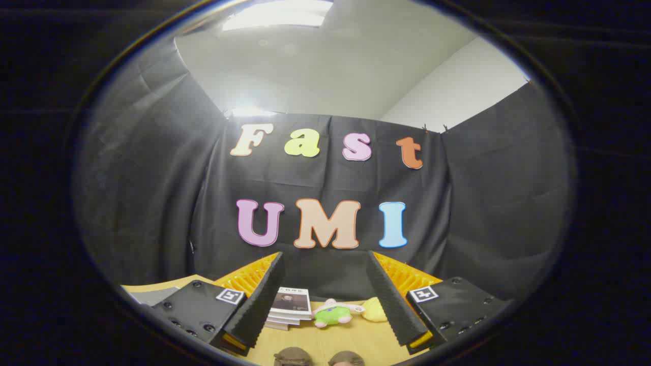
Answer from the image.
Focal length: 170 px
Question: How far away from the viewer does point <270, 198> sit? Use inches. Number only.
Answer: 37.8

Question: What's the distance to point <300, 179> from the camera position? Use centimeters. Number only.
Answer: 100.3

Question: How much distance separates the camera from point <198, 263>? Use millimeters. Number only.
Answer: 718

